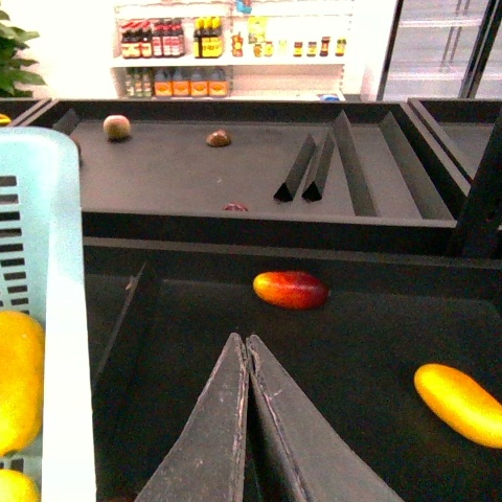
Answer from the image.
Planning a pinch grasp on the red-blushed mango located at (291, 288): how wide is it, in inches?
2.5 in
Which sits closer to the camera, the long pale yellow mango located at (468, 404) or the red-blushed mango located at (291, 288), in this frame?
The long pale yellow mango
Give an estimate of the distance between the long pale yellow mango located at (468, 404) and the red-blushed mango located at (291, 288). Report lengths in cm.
29.0 cm
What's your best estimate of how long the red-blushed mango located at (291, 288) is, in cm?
12.4 cm
